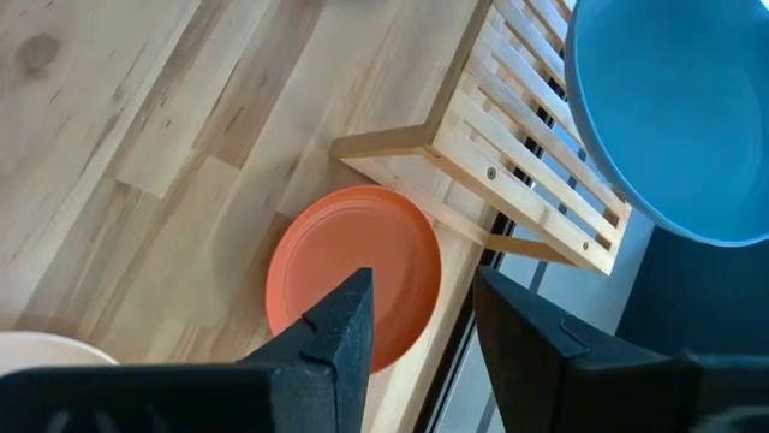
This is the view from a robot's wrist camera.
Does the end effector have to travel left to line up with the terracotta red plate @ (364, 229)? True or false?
True
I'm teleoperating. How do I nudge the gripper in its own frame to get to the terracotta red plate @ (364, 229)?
Left by 1.6 inches, then down by 3.9 inches, then forward by 11.1 inches
